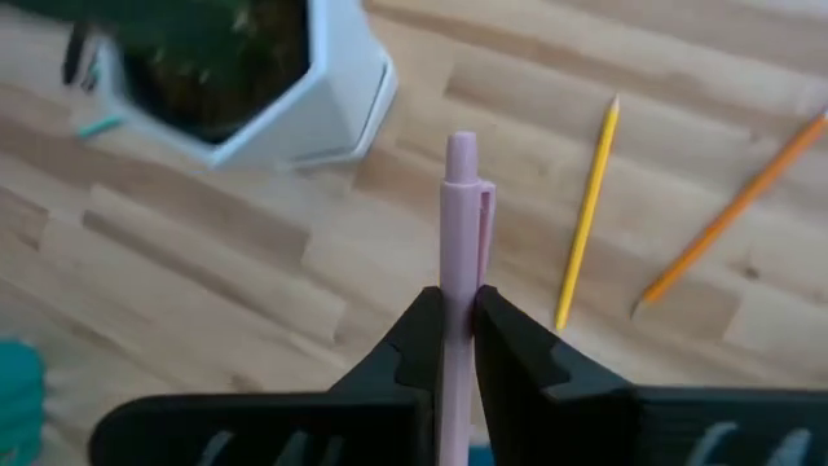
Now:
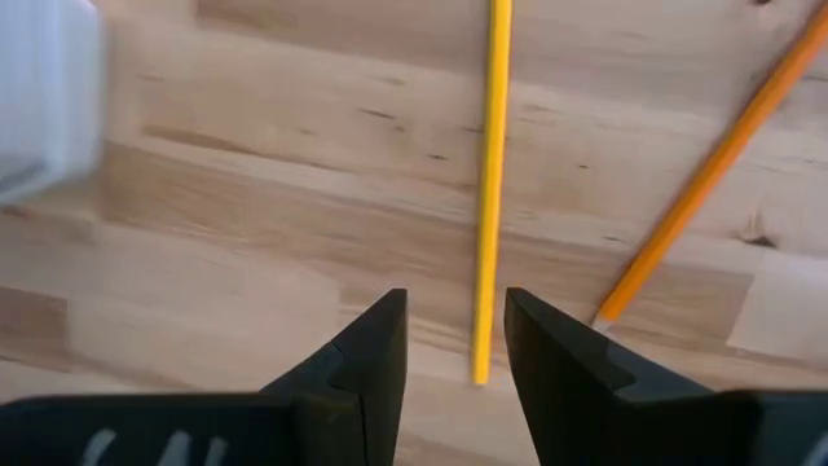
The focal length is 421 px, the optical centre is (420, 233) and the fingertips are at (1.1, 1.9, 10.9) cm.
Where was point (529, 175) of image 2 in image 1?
[612, 207]
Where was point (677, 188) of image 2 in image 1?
[698, 230]
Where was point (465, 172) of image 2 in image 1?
[574, 196]
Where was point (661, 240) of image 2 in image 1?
[685, 259]
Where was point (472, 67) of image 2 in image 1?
[589, 140]
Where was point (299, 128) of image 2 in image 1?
[488, 157]
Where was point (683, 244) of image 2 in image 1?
[698, 266]
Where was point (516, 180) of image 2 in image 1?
[604, 208]
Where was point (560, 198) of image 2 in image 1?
[628, 223]
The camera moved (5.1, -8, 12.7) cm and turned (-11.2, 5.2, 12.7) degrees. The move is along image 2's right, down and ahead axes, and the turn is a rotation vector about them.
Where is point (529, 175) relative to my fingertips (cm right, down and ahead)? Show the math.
In image 1: (612, 207)
Lens distortion: small
Without the rotation = (612, 207) rotated by (11.2, -5.2, -12.7) degrees = (555, 87)
Disparity in y = 87 - 175 = -88 px
Pixels from centre = 87 - 233 = -146 px
Depth = (focal length * move down - pixels from centre * move ahead) / disparity = (421 * (-8) - (-146) * 12.7) / (-88) = (-3368 - (-1854.2)) / (-88) = -1513.8 / (-88) = 17.2 cm
Right of the camera = (x - centre x) * depth / focal length = (529 - 420) * 17.2 / 421 = 4.5 cm
Down from the camera = (y - centre y) * depth / focal length = (175 - 233) * 17.2 / 421 = -2.4 cm
Offset = (right, down, depth) - fingertips = (4.5, -2.4, 17.2) - (1.1, 1.9, 10.9) = (3.4, -4.3, 6.3) cm
Would the fingertips close on that exact spot? no
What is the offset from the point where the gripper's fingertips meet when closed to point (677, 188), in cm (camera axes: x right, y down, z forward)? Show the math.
In image 1: (698, 230)
Lens distortion: small
Without the rotation = (698, 230) rotated by (11.2, -5.2, -12.7) degrees = (638, 93)
Disparity in y = 93 - 188 = -95 px
Pixels from centre = 93 - 233 = -140 px
Depth = (focal length * move down - pixels from centre * move ahead) / disparity = (421 * (-8) - (-140) * 12.7) / (-95) = (-3368 - (-1778)) / (-95) = -1590 / (-95) = 16.7 cm
Right of the camera = (x - centre x) * depth / focal length = (677 - 420) * 16.7 / 421 = 10.2 cm
Down from the camera = (y - centre y) * depth / focal length = (188 - 233) * 16.7 / 421 = -1.8 cm
Offset = (right, down, depth) - fingertips = (10.2, -1.8, 16.7) - (1.1, 1.9, 10.9) = (9.1, -3.7, 5.8) cm
Would the fingertips close on that exact spot? no
